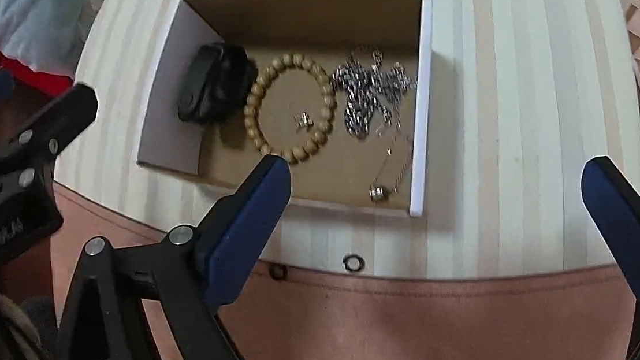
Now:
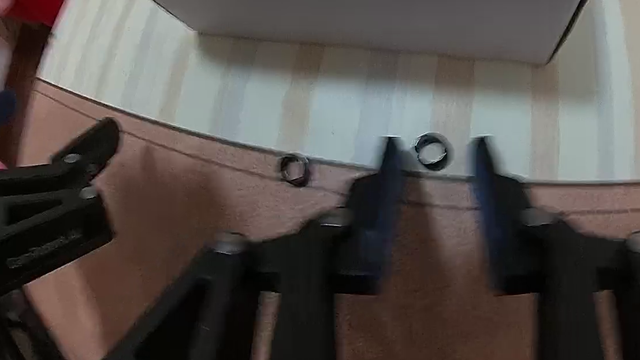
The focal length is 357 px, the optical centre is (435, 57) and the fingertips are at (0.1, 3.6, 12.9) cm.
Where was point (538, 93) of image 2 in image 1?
[415, 230]
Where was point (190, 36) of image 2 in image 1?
[190, 179]
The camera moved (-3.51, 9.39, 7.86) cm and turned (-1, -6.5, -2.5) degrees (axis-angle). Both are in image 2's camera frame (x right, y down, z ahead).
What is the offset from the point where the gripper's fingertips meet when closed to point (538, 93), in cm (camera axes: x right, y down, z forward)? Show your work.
Same point in image 1: (415, 230)
Lens distortion: too large to triangulate
Depth by eye: about 13.7 cm
Right of the camera = (x - centre x) * depth / focal length = (538 - 435) * 13.7 / 357 = 4.0 cm
Down from the camera = (y - centre y) * depth / focal length = (93 - 57) * 13.7 / 357 = 1.4 cm
Offset = (right, down, depth) - fingertips = (4.0, 1.4, 13.7) - (0.1, 3.6, 12.9) = (3.9, -2.2, 0.8) cm
Would the fingertips close on that exact spot? no
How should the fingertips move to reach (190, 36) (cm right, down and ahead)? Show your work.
Same point in image 1: (190, 179)
Lens distortion: too large to triangulate
Depth by eye: about 16.2 cm
Right of the camera: about -13.4 cm
Down from the camera: about -1.1 cm
Offset = (right, down, depth) - fingertips = (-13.4, -1.1, 16.2) - (0.1, 3.6, 12.9) = (-13.5, -4.7, 3.3) cm
Would the fingertips close on that exact spot? no
